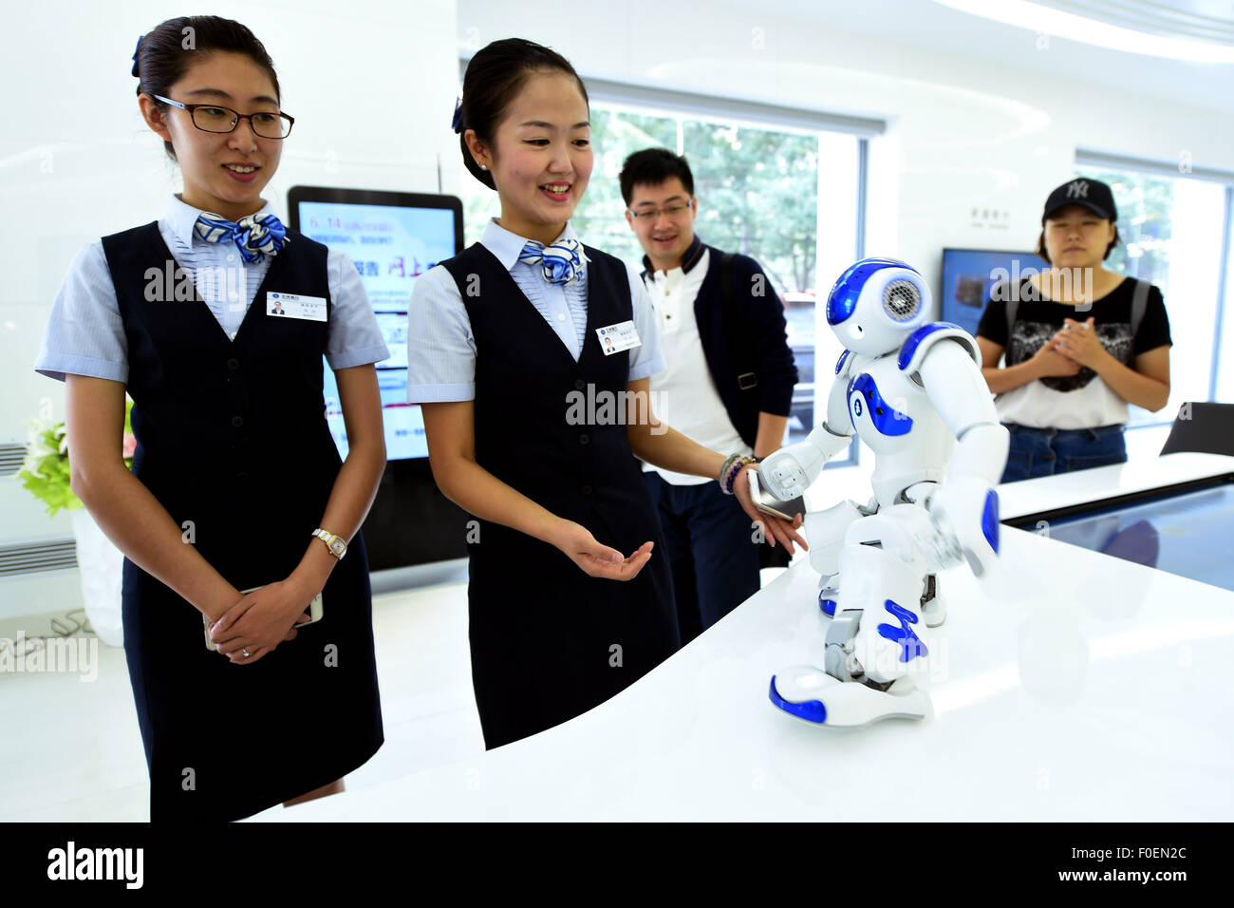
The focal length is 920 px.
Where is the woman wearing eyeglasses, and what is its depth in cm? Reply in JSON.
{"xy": [221, 448], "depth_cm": 116.2}
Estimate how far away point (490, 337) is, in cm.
119.6
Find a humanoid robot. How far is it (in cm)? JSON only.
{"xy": [909, 496], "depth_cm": 104.7}
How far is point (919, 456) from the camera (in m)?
1.050
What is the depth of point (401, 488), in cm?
291.2
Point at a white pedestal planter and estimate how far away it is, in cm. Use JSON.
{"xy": [99, 577], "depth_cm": 238.4}
